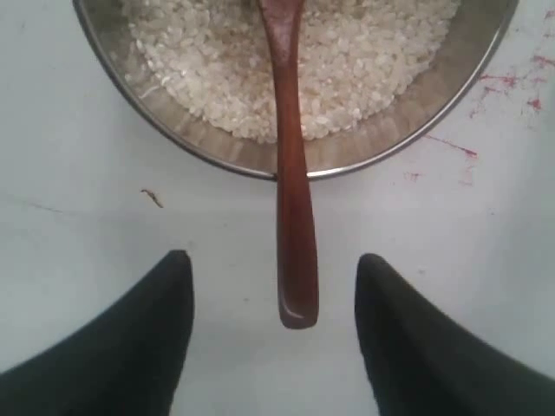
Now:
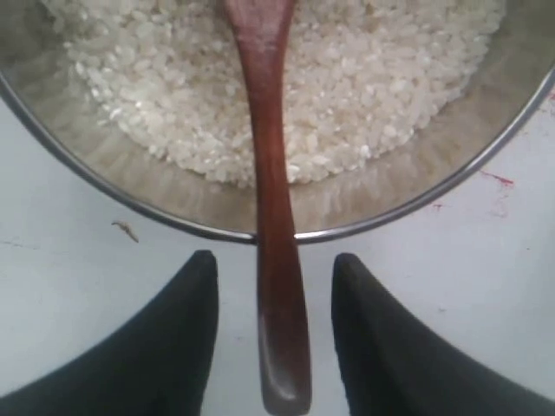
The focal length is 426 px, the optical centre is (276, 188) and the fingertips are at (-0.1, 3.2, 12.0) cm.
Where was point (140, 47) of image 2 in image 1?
[185, 28]
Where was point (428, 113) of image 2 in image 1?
[405, 82]
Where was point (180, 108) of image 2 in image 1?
[214, 77]
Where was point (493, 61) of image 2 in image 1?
[452, 40]
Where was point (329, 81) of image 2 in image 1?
[328, 56]
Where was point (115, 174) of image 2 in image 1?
[169, 124]
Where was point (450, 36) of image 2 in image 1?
[420, 21]
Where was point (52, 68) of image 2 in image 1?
[115, 45]
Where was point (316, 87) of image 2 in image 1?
[318, 61]
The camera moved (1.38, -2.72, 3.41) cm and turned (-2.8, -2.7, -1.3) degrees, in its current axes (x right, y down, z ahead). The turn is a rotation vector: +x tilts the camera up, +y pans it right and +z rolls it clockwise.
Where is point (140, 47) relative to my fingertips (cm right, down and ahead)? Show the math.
In image 1: (185, 28)
Lens distortion: small
Without the rotation = (185, 28) rotated by (2.8, 2.7, 1.3) degrees = (208, 3)
Shift in x = 208 - 140 = 68 px
Pixels from centre = 208 - 276 = -68 px
Depth = (focal length · move right - pixels from centre · move ahead) / shift = (426 · 1.38 - (-68) · 3.41) / 68 = (587.88 - (-231.88)) / 68 = 819.76 / 68 = 12.1 cm
Right of the camera = (x - centre x) · depth / focal length = (140 - 276) · 12.1 / 426 = -3.9 cm
Down from the camera = (y - centre y) · depth / focal length = (47 - 188) · 12.1 / 426 = -4.0 cm
Offset = (right, down, depth) - fingertips = (-3.9, -4.0, 12.1) - (-0.1, 3.2, 12.0) = (-3.8, -7.2, 0.1) cm
If I closed now, would that point be between the fingertips? no
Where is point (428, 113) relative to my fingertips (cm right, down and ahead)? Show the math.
In image 1: (405, 82)
Lens distortion: small
Without the rotation = (405, 82) rotated by (2.8, 2.7, 1.3) degrees = (432, 61)
Shift in y = 61 - 113 = -52 px
Pixels from centre = 61 - 188 = -127 px
Depth = (focal length · move down - pixels from centre · move ahead) / shift = (426 · (-2.72) - (-127) · 3.41) / (-52) = (-1158.72 - (-433.07)) / (-52) = -725.65 / (-52) = 14.0 cm
Right of the camera = (x - centre x) · depth / focal length = (428 - 276) · 14.0 / 426 = 5.0 cm
Down from the camera = (y - centre y) · depth / focal length = (113 - 188) · 14.0 / 426 = -2.5 cm
Offset = (right, down, depth) - fingertips = (5.0, -2.5, 14.0) - (-0.1, 3.2, 12.0) = (5.1, -5.7, 2.0) cm
If I closed now, would that point be between the fingertips? no
